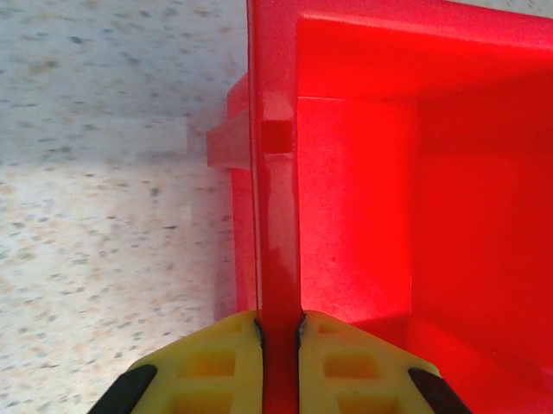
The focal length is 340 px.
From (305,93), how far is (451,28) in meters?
0.07

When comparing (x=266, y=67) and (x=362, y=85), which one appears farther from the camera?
(x=362, y=85)

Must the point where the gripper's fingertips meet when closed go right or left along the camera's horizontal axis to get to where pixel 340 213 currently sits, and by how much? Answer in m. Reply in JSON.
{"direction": "right", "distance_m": 0.031}

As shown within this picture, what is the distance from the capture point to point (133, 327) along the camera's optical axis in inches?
5.68

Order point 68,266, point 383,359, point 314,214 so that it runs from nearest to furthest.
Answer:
point 383,359 → point 68,266 → point 314,214

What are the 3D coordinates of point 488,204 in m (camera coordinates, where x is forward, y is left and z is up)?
(0.148, -0.094, 0.001)

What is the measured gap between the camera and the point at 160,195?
14.4cm

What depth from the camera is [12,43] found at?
0.404 ft

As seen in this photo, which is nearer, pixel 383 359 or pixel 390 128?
pixel 383 359

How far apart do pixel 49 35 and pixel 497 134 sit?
0.18m

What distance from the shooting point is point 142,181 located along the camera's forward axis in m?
0.14

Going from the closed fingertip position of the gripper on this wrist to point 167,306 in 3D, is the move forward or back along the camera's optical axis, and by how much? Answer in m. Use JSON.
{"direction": "forward", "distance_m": 0.055}

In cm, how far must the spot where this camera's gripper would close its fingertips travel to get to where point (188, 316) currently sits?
7.3

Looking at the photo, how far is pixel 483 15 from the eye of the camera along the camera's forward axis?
0.09m

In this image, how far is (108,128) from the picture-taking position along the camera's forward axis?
136 millimetres

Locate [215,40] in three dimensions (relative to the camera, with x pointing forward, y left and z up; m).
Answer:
(0.147, 0.027, 0.073)

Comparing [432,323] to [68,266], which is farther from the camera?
[432,323]

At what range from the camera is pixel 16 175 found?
126mm

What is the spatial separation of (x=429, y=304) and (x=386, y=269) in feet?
0.10

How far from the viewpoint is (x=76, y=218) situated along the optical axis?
134mm

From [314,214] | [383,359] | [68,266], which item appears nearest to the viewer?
[383,359]

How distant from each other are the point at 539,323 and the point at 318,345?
0.385 feet

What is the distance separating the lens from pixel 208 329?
7.6 centimetres

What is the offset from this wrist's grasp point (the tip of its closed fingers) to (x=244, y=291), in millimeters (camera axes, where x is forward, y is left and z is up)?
(54, 15, -3)

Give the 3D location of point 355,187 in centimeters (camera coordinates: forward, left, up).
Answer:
(16.8, -3.9, 0.9)

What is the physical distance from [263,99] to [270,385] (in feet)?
0.21

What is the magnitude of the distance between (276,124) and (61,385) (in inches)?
5.64
